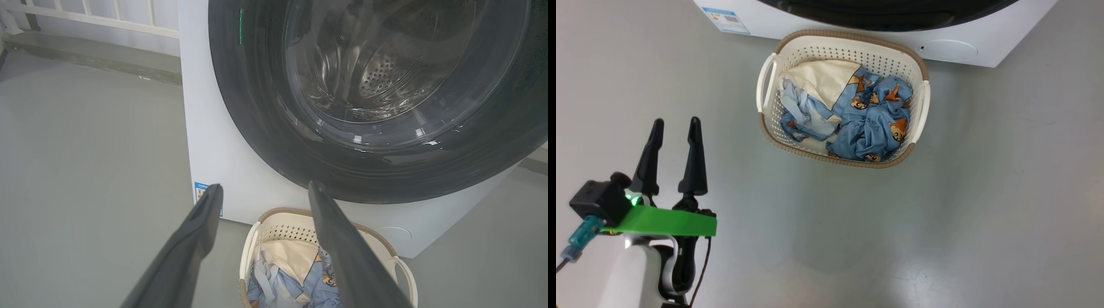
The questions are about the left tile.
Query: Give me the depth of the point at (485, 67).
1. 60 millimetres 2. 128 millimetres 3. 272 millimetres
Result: 3
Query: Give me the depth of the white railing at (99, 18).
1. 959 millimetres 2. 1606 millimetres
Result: 1
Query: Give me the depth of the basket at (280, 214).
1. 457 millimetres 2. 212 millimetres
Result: 1
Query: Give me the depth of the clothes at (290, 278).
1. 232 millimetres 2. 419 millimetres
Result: 2
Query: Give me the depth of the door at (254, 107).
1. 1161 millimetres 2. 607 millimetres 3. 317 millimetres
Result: 3
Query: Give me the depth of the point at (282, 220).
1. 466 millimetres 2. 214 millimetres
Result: 1
